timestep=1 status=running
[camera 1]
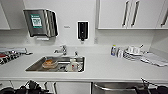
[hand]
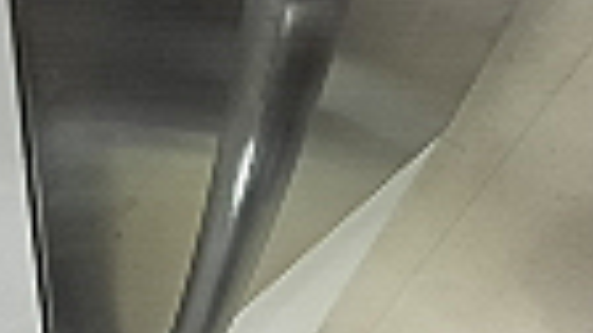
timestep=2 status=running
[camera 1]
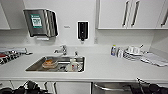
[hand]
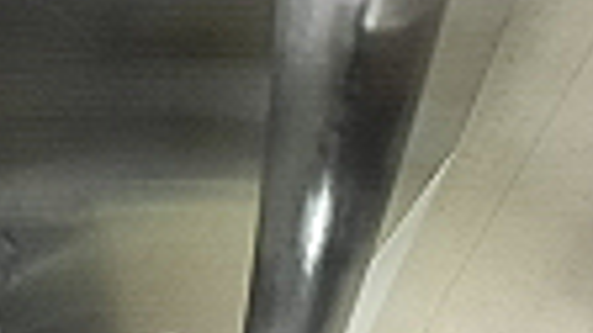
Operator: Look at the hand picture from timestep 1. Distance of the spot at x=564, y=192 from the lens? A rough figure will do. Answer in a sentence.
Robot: The spot at x=564, y=192 has a depth from the camera of 87 centimeters.
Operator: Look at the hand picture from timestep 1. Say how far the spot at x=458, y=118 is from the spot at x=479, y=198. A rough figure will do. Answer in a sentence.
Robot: The straight-line distance between the spot at x=458, y=118 and the spot at x=479, y=198 is 16 centimeters.
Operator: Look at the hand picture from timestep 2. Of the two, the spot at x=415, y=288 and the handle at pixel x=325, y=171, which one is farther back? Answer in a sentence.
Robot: Of the pair the spot at x=415, y=288 and the handle at pixel x=325, y=171, the one farther out is the spot at x=415, y=288.
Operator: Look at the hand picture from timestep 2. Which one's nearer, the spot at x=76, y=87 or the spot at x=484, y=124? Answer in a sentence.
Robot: Between the spot at x=76, y=87 and the spot at x=484, y=124, the lens is nearest to the spot at x=76, y=87.
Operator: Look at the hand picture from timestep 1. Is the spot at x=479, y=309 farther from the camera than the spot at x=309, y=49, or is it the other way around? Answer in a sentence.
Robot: In terms of distance to the camera, between the spot at x=479, y=309 and the spot at x=309, y=49 the larger belongs to the spot at x=479, y=309.
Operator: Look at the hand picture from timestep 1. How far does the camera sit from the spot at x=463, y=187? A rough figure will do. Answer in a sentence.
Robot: The spot at x=463, y=187 appears at a camera distance of 97 centimeters.
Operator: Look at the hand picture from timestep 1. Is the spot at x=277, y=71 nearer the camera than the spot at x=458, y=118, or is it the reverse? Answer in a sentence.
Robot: Checking the spot at x=277, y=71 against the spot at x=458, y=118, the one with less depth is the spot at x=277, y=71.
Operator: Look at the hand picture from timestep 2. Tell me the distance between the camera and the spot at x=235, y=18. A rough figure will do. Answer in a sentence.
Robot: Relative to the camera, the spot at x=235, y=18 sits at a depth of 15 centimeters.
